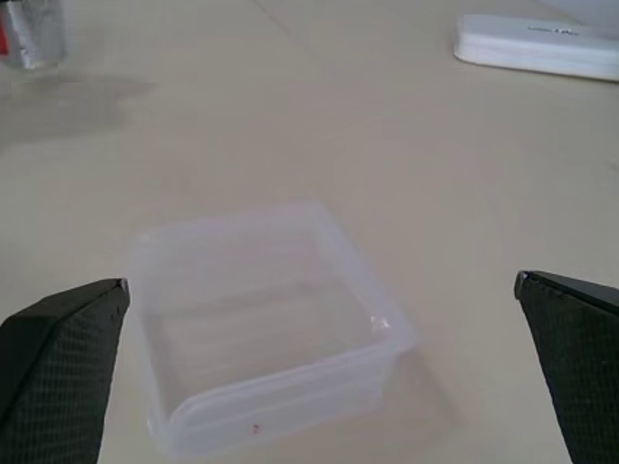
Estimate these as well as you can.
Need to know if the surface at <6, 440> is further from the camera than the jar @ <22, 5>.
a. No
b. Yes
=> a
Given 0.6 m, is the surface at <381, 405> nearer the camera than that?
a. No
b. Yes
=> b
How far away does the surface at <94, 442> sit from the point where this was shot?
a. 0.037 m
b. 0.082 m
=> b
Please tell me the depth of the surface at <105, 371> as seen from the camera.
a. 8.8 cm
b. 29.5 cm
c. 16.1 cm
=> a
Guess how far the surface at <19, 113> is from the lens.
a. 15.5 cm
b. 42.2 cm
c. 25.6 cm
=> b
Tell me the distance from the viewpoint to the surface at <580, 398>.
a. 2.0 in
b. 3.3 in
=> b
